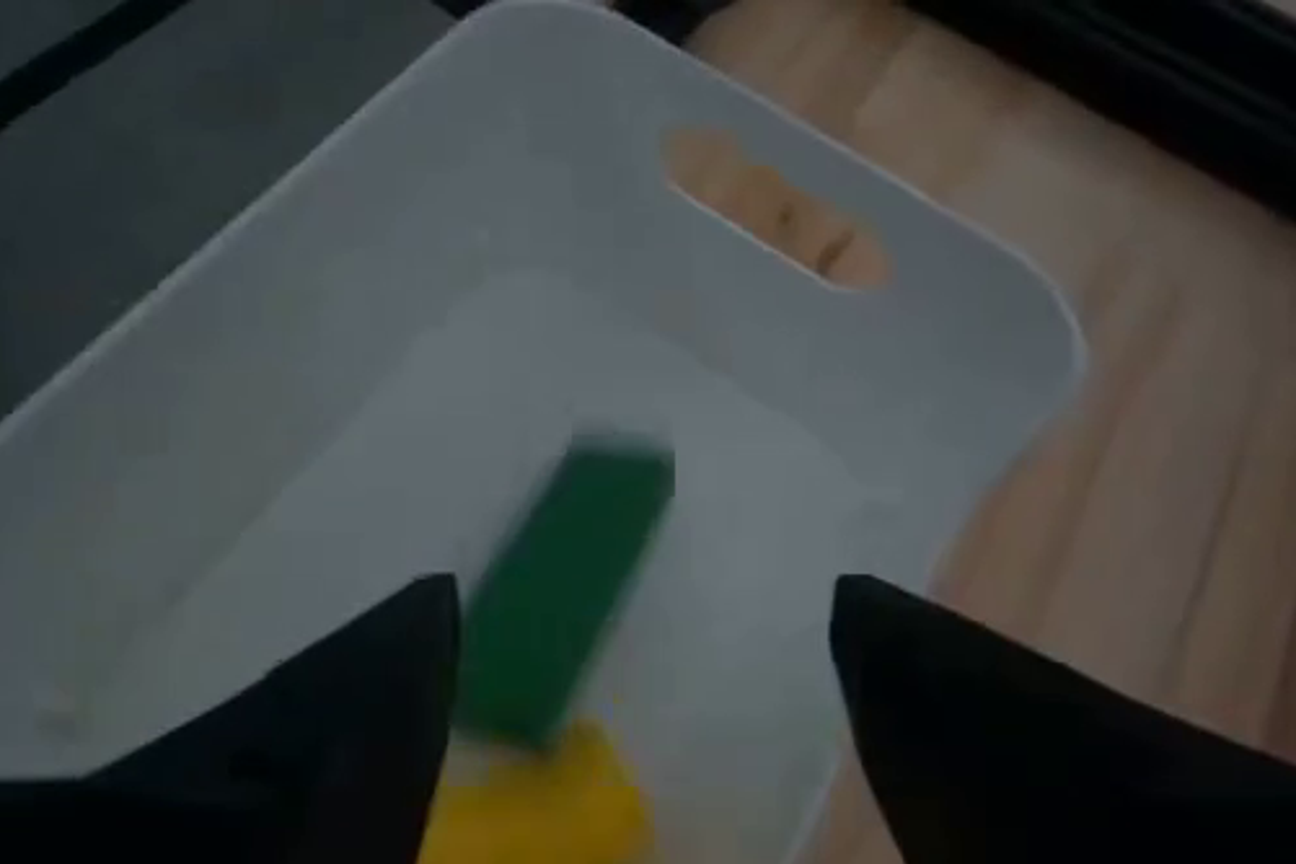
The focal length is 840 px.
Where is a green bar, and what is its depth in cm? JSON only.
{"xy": [565, 583], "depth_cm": 18.2}
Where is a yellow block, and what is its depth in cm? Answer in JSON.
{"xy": [531, 826], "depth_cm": 15.9}
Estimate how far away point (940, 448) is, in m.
0.182
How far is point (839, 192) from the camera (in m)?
0.174
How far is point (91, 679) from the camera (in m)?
0.170
